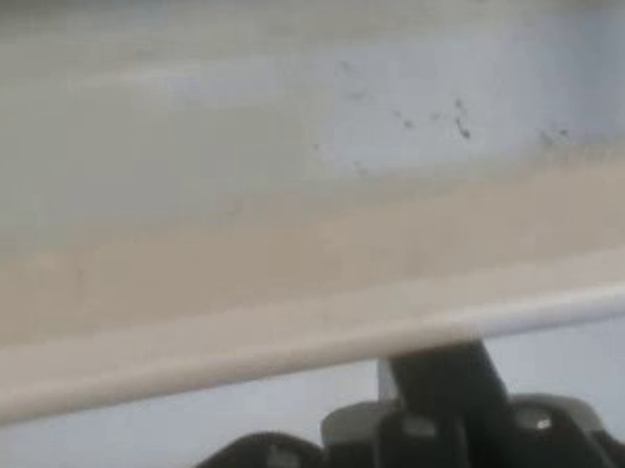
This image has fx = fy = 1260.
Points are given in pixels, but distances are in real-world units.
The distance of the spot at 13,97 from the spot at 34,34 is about 0.021 m.
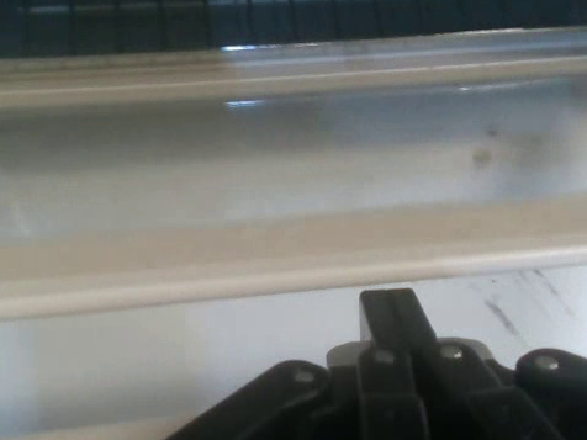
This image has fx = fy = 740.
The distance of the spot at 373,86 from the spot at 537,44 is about 0.099 m.
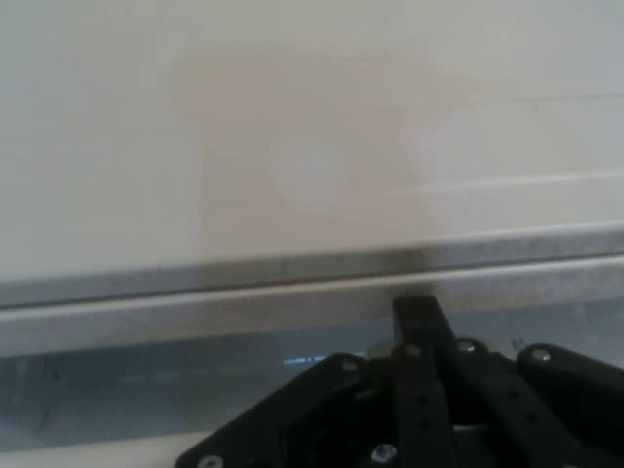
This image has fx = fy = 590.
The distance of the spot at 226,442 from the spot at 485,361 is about 0.057 m.
